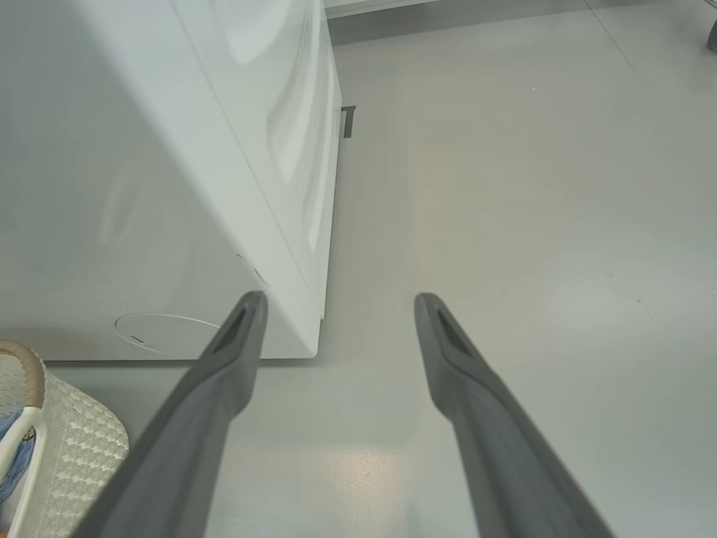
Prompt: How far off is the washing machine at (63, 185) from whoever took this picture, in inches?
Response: Roughly 6.1 inches.

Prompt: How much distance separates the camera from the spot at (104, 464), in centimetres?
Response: Estimated at 29.5 centimetres.

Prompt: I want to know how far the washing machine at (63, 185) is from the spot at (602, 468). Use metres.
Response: Straight line: 0.398 metres.

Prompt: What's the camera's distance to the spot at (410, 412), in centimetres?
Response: Approximately 33.9 centimetres.

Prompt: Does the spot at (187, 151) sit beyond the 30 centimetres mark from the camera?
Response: No.

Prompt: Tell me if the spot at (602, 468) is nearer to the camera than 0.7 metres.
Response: Yes.

